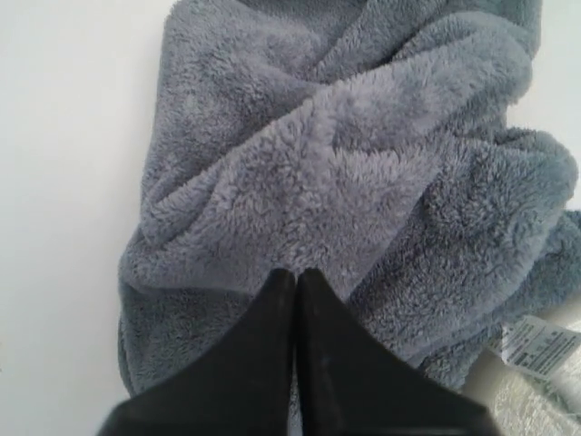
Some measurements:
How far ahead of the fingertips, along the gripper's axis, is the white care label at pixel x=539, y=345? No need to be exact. Around 63 mm forward.
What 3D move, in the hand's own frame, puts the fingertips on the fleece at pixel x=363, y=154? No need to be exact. Using the gripper's own axes, the move from the fingertips to the fleece at pixel x=363, y=154 is 24 mm to the right, 35 mm up and 46 mm forward.
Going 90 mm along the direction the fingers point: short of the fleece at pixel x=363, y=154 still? no
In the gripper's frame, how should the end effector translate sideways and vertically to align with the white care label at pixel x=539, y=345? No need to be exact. Move the gripper 110 mm to the right and 57 mm down.
